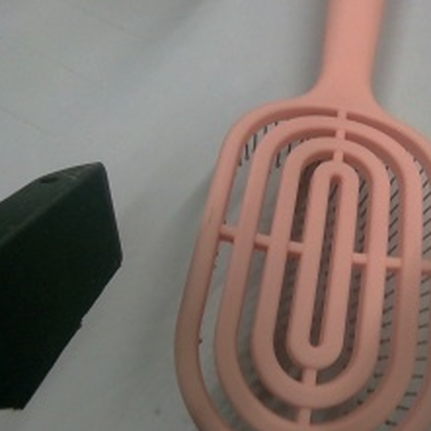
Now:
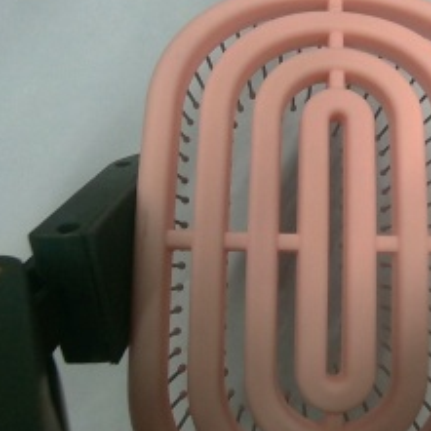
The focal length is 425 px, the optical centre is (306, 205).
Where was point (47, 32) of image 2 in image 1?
[130, 87]
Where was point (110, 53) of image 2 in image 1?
[176, 106]
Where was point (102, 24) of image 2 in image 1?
[173, 85]
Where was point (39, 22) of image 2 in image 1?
[125, 80]
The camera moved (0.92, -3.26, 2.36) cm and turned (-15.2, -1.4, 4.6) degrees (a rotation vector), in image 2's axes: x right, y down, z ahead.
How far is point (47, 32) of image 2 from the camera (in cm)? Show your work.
In image 1: (130, 87)
Lens distortion: small
Without the rotation = (130, 87) rotated by (15.2, 1.4, -4.6) degrees = (108, -29)
Disparity in x = 108 - 47 = 61 px
Pixels from centre = 108 - 306 = -198 px
Depth = (focal length × move right - pixels from centre × move ahead) / disparity = (425 × 0.92 - (-198) × 2.36) / 61 = (391 - (-467.28)) / 61 = 858.28 / 61 = 14.1 cm
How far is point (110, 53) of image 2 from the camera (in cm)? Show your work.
In image 1: (176, 106)
Lens distortion: small
Without the rotation = (176, 106) rotated by (15.2, 1.4, -4.6) degrees = (162, -10)
Disparity in y = -10 - 53 = -63 px
Pixels from centre = -10 - 205 = -215 px
Depth = (focal length × move down - pixels from centre × move ahead) / disparity = (425 × (-3.26) - (-215) × 2.36) / (-63) = (-1385.5 - (-507.4)) / (-63) = -878.1 / (-63) = 13.9 cm
